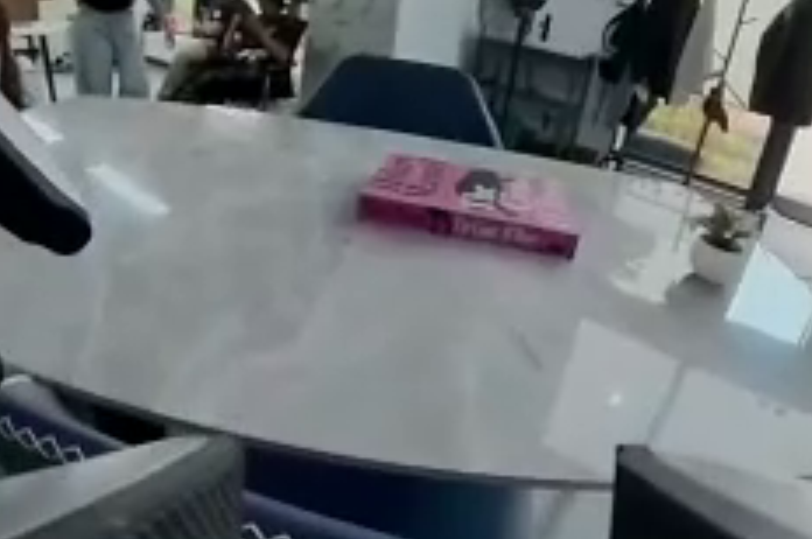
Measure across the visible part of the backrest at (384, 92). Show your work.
Real size ≈ 34.8 cm
Endpoints: (325, 82), (487, 111)
Size in pixels = √((487 - 325)² + (111 - 82)²) = 165 px
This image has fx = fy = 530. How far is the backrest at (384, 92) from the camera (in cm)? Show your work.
Distance = focal length × real size / size in pixels = 530 × 34.8 / 165 = 111.8 cm
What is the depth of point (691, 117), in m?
3.289
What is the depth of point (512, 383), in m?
0.374
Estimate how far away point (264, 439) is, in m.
0.294
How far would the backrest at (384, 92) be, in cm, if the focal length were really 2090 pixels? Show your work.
Distance = focal length × real size / size in pixels = 2090 × 34.8 / 165 = 440.8 cm
